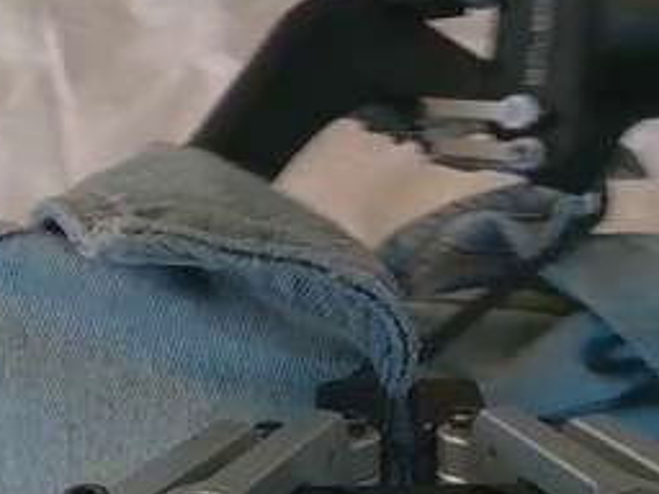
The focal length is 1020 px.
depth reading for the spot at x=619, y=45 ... 282 millimeters.
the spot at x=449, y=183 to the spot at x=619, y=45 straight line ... 322 millimeters.
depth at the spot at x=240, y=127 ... 307 millimeters.
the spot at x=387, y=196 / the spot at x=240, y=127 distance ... 304 millimeters.
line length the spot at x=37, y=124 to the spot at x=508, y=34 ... 416 millimeters.
